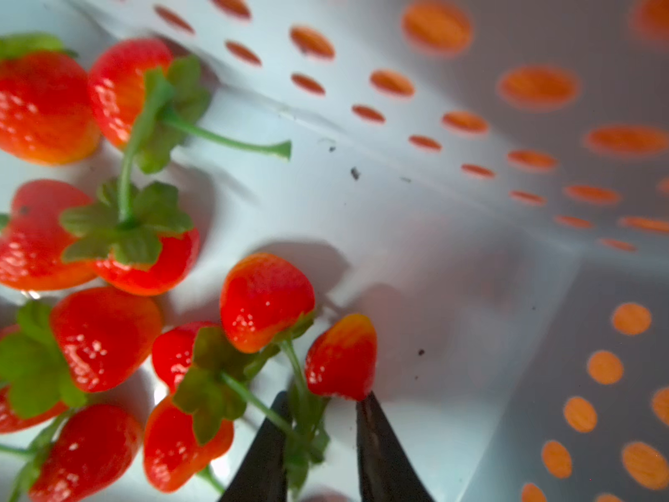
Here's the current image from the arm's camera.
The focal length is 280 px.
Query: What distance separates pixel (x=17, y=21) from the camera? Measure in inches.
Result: 2.8 in
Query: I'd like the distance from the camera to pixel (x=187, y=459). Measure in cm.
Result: 8.1 cm
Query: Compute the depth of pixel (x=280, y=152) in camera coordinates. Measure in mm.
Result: 78 mm
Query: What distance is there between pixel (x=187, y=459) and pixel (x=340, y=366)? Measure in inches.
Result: 2.0 in
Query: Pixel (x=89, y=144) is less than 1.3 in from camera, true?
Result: no
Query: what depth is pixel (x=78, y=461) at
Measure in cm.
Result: 8.0 cm
